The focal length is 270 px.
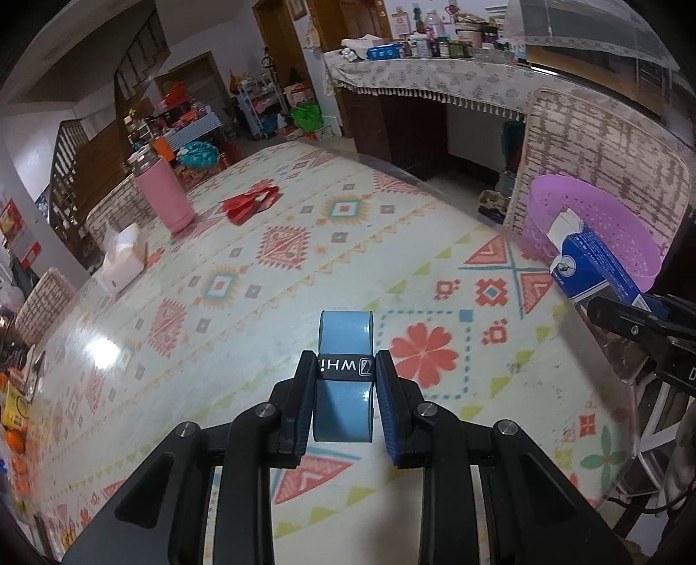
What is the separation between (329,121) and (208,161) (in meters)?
1.44

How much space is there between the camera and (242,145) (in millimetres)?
3343

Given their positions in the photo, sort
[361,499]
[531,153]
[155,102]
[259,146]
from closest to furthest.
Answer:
[361,499], [531,153], [155,102], [259,146]

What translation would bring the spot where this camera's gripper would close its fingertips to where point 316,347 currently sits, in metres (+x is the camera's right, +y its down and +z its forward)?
(-0.025, 0.015, 0.089)

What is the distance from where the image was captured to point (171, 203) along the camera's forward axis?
401 millimetres

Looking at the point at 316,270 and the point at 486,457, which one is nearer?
the point at 486,457

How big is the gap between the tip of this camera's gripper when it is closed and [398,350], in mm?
82

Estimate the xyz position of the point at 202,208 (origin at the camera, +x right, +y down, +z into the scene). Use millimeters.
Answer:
(-293, -164, 473)

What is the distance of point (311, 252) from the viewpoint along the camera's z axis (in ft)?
0.98

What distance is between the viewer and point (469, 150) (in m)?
1.48

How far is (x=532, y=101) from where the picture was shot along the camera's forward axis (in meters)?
0.36

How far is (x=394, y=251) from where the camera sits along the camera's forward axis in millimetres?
269

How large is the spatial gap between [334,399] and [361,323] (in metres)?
0.04

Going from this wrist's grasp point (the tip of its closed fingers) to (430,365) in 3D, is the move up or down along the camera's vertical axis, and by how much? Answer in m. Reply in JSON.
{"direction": "down", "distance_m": 0.022}

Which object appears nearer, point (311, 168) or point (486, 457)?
point (486, 457)

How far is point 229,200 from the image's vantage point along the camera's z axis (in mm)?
393

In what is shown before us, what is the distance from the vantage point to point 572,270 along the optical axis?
0.413ft

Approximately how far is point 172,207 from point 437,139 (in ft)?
5.47

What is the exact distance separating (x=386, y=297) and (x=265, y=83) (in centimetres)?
405.7

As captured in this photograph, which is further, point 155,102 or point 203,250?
point 155,102

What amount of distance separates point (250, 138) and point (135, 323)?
4212mm

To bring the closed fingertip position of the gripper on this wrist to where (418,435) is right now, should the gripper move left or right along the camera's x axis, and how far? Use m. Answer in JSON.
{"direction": "right", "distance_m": 0.022}

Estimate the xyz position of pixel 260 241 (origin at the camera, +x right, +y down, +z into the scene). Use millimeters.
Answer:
(-113, -62, 337)

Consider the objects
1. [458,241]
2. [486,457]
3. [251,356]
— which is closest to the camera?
[486,457]

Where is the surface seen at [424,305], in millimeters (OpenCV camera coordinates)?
(66, 14, 220)

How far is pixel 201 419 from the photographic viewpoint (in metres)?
0.20

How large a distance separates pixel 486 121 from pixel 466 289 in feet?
5.18
